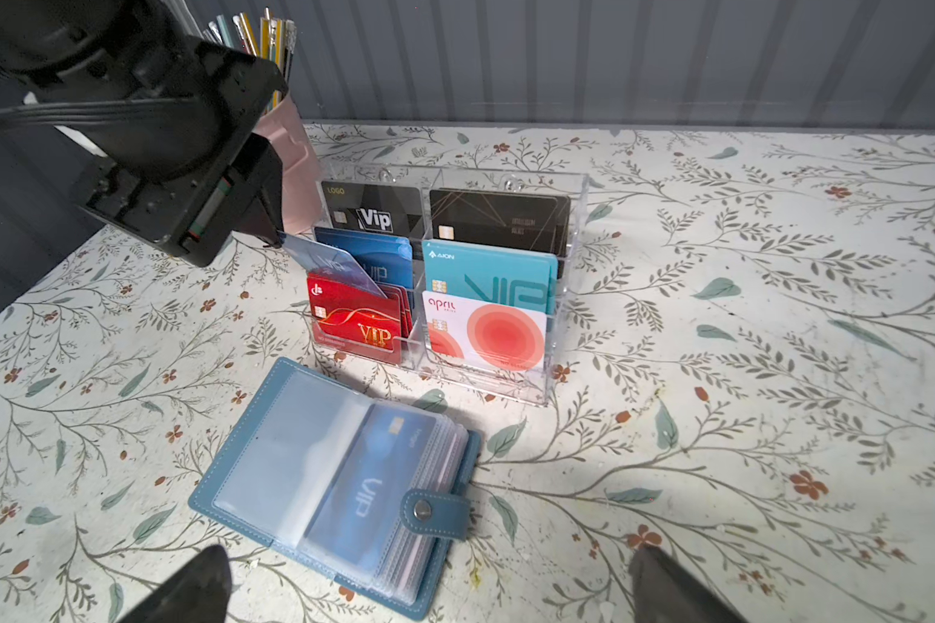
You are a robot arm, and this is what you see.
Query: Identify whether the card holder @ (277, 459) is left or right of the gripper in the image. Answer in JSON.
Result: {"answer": "left"}
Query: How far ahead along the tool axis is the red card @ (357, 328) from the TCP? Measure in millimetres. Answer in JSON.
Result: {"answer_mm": 229}
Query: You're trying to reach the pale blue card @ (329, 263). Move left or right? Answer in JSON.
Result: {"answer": "left"}
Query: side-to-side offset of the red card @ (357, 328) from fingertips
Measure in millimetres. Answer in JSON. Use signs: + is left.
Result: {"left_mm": 56}
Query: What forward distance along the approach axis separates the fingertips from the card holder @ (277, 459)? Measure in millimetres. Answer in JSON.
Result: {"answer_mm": 139}
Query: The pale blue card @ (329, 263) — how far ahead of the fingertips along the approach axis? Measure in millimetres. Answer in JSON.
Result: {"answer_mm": 222}
